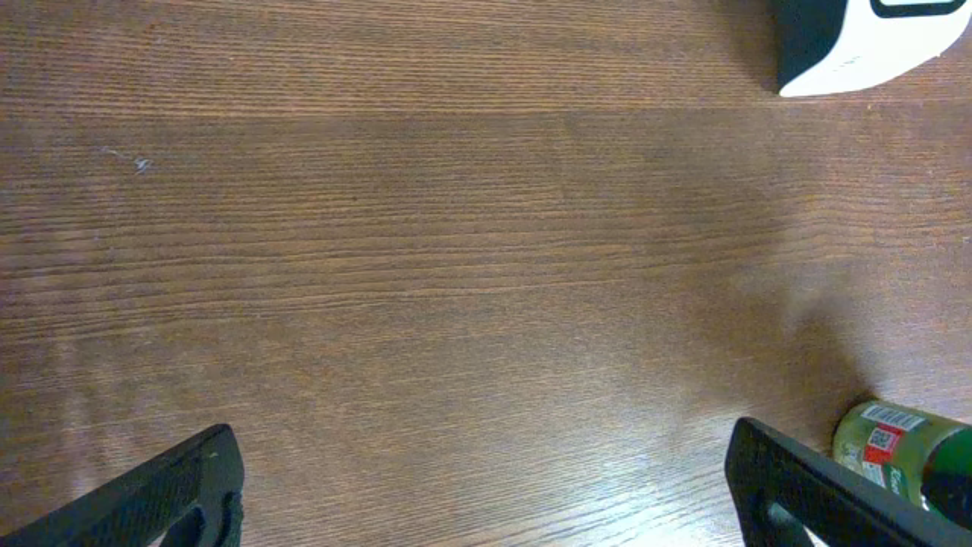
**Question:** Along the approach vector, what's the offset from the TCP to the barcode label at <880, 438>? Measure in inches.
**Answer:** 6.5 inches

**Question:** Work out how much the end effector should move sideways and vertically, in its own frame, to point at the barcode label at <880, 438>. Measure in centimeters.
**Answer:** 25.3 centimeters right / 16.0 centimeters down

